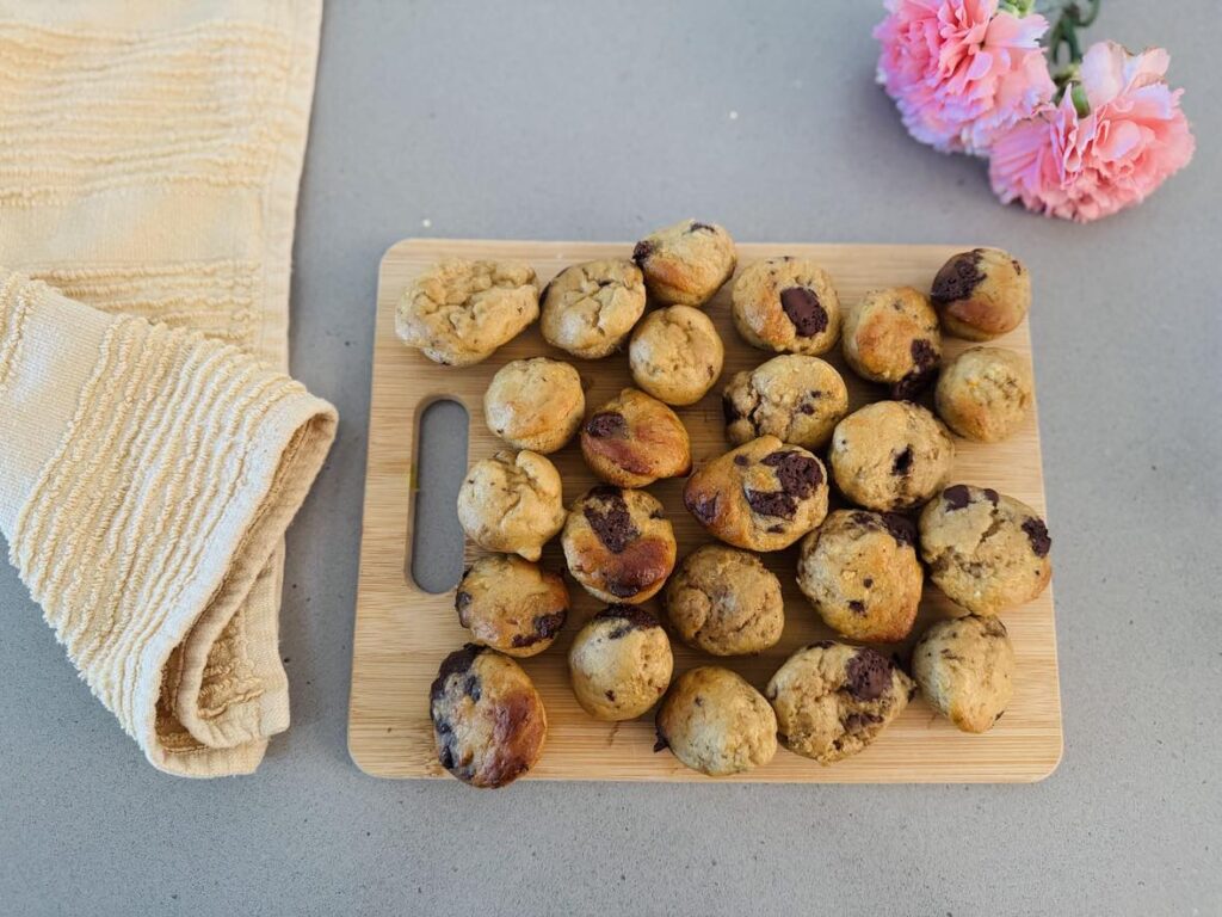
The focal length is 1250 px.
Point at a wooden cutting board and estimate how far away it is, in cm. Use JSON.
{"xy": [627, 749], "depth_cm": 50.5}
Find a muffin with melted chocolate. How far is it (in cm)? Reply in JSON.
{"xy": [759, 494], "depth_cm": 48.0}
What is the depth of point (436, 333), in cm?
50.8
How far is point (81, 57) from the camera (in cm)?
58.2
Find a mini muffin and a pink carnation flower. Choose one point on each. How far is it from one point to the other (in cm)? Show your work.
Mini muffin: pixel (486, 718), depth: about 47.4 cm
Pink carnation flower: pixel (1097, 140), depth: about 54.3 cm
Offset across the image: about 35.1 cm
Depth offset = 54.3 - 47.4 = 6.9 cm
Straight-line distance = sqrt(offset across the image^2 + depth offset^2) = sqrt(35.1^2 + 6.9^2) = 35.8 cm
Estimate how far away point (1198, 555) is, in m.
0.551
